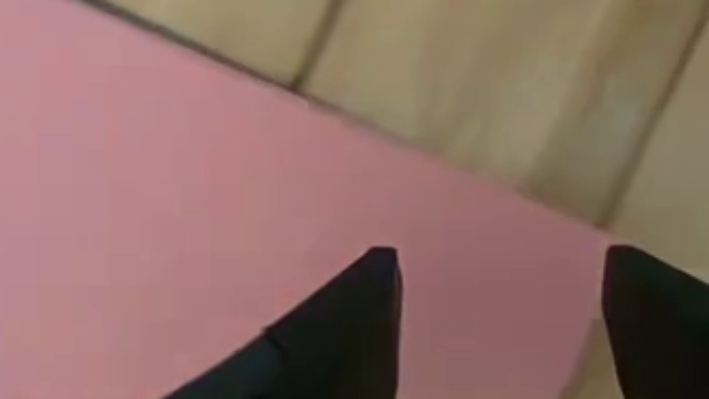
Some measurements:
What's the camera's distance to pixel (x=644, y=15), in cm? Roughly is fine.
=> 13cm
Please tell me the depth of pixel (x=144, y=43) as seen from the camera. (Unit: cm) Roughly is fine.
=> 15cm
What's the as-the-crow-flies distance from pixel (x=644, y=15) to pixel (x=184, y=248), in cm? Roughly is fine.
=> 10cm
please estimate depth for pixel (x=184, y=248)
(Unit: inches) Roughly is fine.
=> 6in
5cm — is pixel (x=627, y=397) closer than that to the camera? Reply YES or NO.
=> NO
